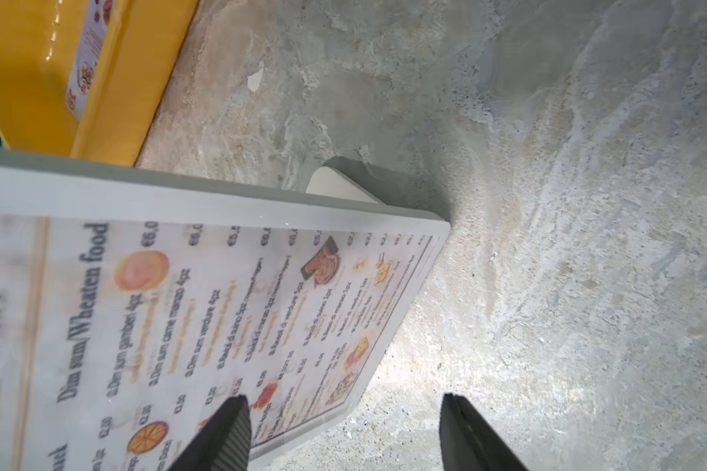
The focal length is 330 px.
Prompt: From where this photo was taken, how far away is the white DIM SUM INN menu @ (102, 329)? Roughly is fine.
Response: Around 10 centimeters

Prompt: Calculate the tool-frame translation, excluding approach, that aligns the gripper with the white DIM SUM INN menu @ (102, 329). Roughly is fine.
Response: 7 centimeters left, 2 centimeters up

